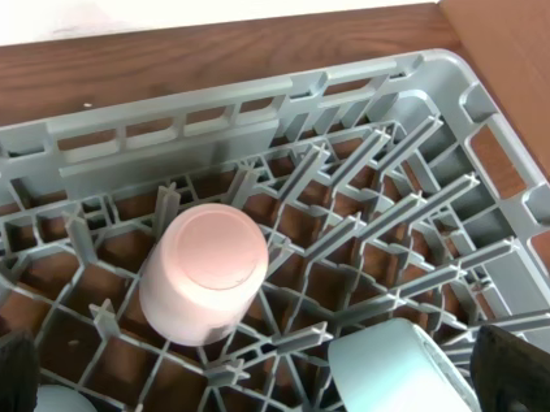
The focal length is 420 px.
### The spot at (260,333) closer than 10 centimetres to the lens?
Nope.

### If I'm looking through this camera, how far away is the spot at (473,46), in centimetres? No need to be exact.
53

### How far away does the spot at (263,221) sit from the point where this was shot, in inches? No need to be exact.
14

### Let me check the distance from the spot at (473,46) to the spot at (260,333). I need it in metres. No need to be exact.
0.44

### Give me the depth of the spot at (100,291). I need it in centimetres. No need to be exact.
29

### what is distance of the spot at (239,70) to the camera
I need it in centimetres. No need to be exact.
42

